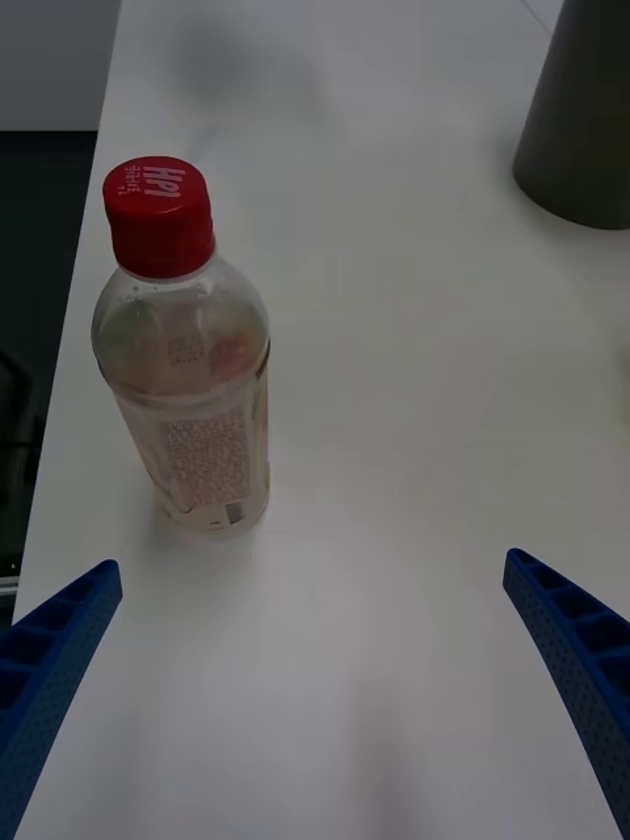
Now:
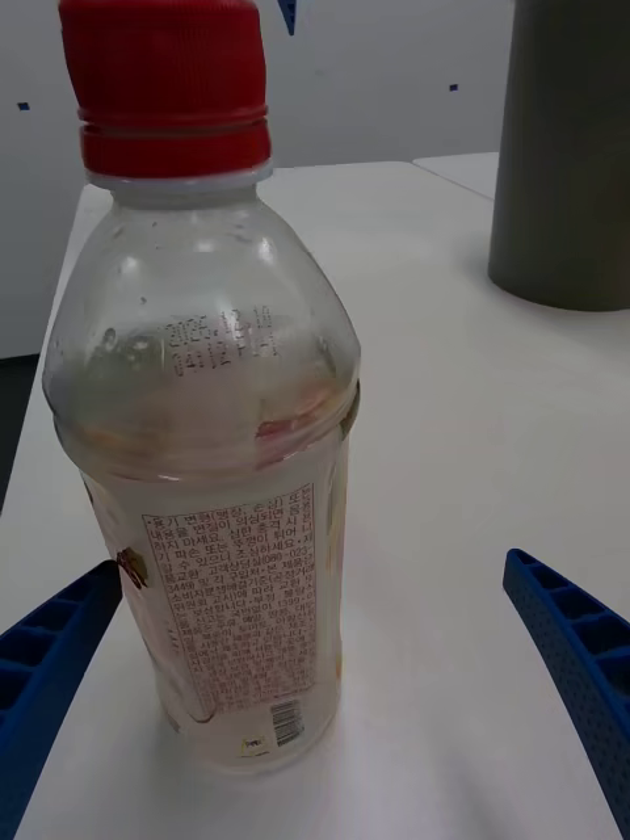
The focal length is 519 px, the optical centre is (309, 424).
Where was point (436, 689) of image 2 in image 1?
[330, 507]
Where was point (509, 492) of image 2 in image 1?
[434, 387]
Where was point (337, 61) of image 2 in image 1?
out of view
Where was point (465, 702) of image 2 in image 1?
[345, 517]
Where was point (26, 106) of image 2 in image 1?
out of view
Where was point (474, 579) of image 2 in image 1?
[381, 445]
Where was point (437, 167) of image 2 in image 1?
out of view
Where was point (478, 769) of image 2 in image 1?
[338, 552]
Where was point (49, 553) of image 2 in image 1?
[97, 377]
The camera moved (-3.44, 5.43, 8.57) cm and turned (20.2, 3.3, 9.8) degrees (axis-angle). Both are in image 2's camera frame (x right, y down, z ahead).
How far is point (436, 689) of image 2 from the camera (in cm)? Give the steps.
In image 1: (330, 507)
Lens distortion: small
Corrected for the turn = (330, 507) rotated by (-20.2, -3.3, -9.8) degrees = (333, 711)
Parallax in x = 333 − 436 = -103 px
Pixels from centre = 333 − 309 = 24 px
Depth = (focal length × move right − pixels from centre × move ahead) ÷ parallax = (519 × (-3.44) − 24 × 8.57) ÷ (-103) = (-1785.36 − 205.68) ÷ (-103) = -1991.04 ÷ (-103) = 19.3 cm
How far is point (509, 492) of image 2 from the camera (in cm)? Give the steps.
In image 1: (434, 387)
Lens distortion: small
Corrected for the turn = (434, 387) rotated by (-20.2, -3.3, -9.8) degrees = (414, 553)
Parallax in x = 414 − 509 = -95 px
Pixels from centre = 414 − 309 = 105 px
Depth = (focal length × move right − pixels from centre × move ahead) ÷ parallax = (519 × (-3.44) − 105 × 8.57) ÷ (-95) = (-1785.36 − 899.85) ÷ (-95) = -2685.21 ÷ (-95) = 28.3 cm
